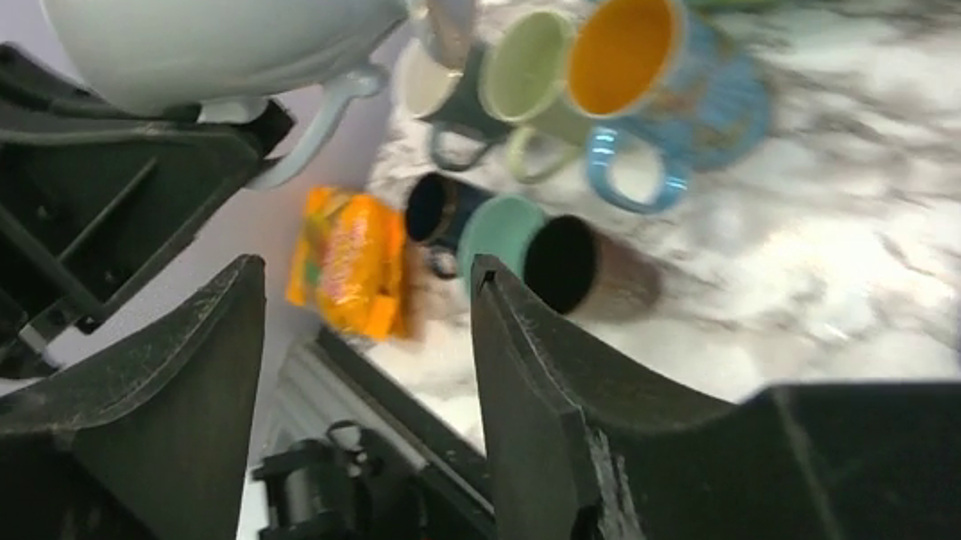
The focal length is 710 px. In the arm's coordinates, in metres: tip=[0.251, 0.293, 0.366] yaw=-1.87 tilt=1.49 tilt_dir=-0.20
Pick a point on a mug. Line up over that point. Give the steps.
Mug: pixel (688, 95)
Where the gripper would land: (953, 458)
Error right in the picture ≈ -0.028 m
Error up in the picture ≈ 0.188 m
Picture right, in the arm's axes = (cos(yaw), sin(yaw)) = (cos(-1.87), sin(-1.87)) = (-0.295, -0.956)
Picture up, in the arm's axes = (-sin(yaw), cos(yaw)) = (0.956, -0.295)
Move = error right · picture right + error up · picture up = -0.028 · (-0.295, -0.956) + 0.188 · (0.956, -0.295) = (0.188, -0.029) m
Goal = tip + move = (0.251, 0.293) + (0.188, -0.029) = (0.439, 0.264) m
Length of the move = √(0.188² + (-0.029)²) = 0.190 m
Lined up to begin with (within 0.02 m)? 0.190 ≥ 0.02, so no
